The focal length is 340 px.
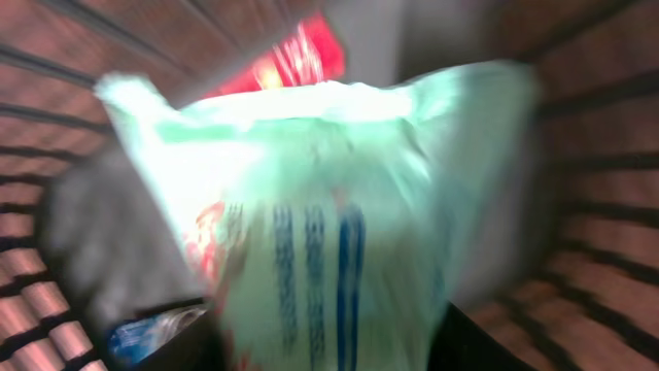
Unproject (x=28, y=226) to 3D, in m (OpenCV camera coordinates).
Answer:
(-0.225, 0.030, 0.245)

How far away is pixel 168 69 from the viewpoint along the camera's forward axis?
20.7 cm

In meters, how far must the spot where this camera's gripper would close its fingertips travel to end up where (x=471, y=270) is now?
0.16

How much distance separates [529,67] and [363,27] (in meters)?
0.10

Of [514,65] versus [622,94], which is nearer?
[622,94]

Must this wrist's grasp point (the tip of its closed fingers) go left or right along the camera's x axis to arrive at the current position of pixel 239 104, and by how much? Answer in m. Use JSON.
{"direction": "left", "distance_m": 0.060}

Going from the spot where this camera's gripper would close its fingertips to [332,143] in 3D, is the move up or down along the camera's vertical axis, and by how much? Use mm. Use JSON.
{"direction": "up", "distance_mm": 60}

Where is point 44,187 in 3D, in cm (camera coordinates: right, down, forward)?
(-21.3, 0.1, 24.6)

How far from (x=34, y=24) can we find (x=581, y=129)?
0.26 meters

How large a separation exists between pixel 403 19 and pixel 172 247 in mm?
226

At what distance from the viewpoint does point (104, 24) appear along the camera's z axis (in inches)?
5.84

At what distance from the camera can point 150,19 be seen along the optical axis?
0.16m

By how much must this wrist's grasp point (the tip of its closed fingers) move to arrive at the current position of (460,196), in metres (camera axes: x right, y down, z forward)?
(0.083, -0.027, 0.118)

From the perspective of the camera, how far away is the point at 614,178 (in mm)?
177

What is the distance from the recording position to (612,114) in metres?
0.16

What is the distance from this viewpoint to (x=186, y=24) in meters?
0.18

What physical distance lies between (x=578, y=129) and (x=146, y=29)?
235 millimetres

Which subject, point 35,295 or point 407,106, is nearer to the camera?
point 407,106

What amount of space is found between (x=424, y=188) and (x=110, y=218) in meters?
0.23

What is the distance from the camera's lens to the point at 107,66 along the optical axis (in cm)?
17.5

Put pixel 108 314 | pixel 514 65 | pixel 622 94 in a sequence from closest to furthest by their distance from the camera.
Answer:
pixel 622 94 < pixel 514 65 < pixel 108 314

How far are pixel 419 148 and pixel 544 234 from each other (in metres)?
0.10

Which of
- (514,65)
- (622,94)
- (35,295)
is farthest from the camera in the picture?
(35,295)

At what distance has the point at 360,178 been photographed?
20.2 cm

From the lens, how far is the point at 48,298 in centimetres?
24.2

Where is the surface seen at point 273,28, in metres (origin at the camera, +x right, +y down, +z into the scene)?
(-0.038, -0.101, 0.214)

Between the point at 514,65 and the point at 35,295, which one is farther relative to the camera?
the point at 35,295
